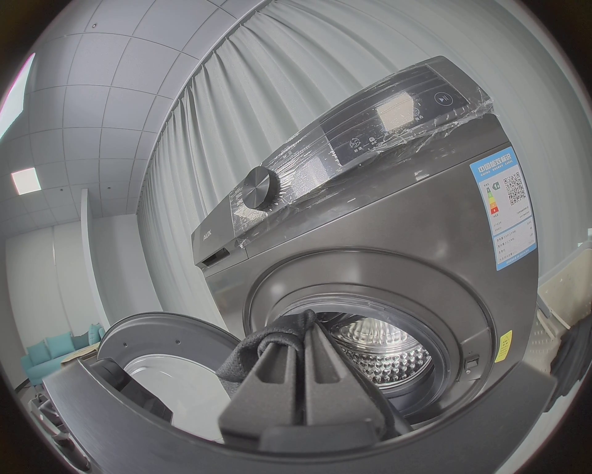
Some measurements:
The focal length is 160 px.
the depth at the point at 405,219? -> ~0.139m
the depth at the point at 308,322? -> ~0.082m
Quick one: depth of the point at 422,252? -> ~0.136m
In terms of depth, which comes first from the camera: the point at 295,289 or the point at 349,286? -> the point at 349,286
